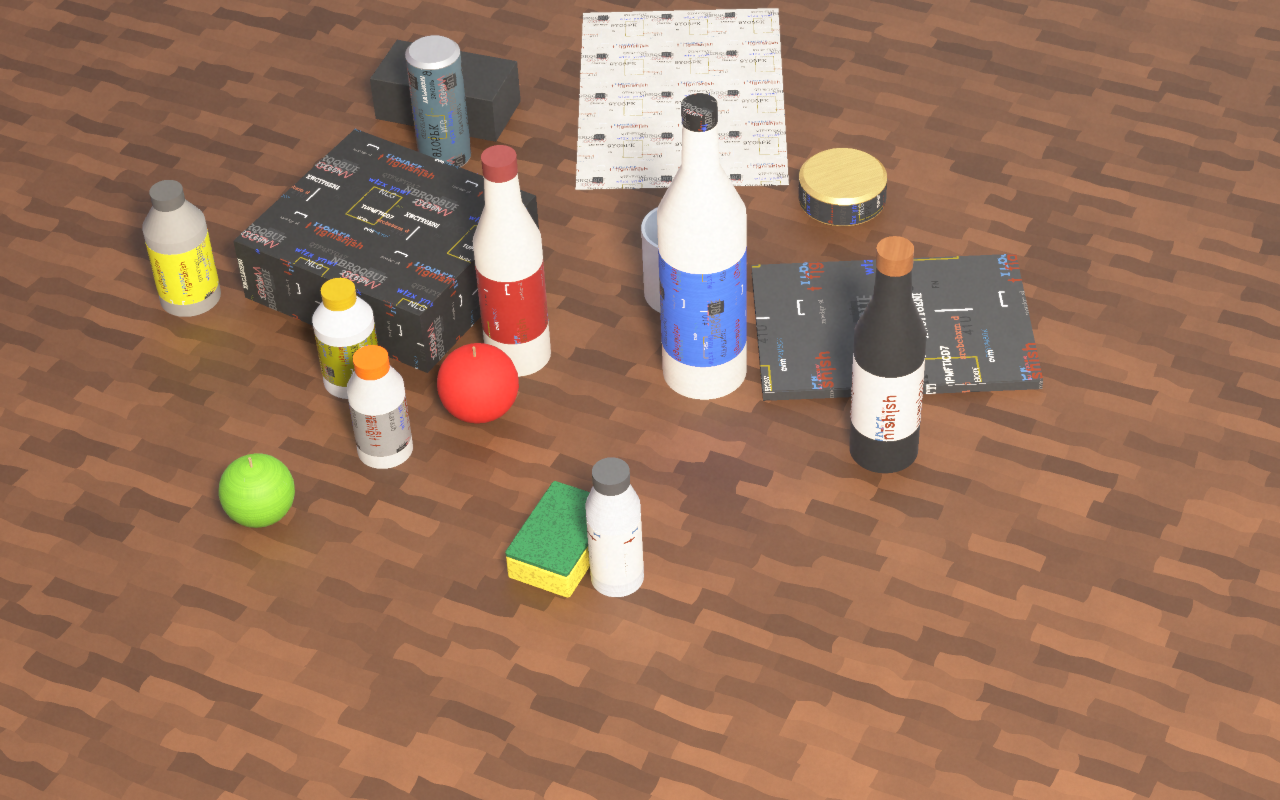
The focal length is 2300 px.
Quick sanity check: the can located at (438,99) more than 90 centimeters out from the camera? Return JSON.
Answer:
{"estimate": true}
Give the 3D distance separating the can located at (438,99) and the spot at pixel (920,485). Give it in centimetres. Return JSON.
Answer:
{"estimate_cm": 62}
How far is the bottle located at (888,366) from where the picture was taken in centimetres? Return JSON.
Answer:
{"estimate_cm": 190}
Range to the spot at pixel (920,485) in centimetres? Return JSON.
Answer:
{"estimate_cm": 198}
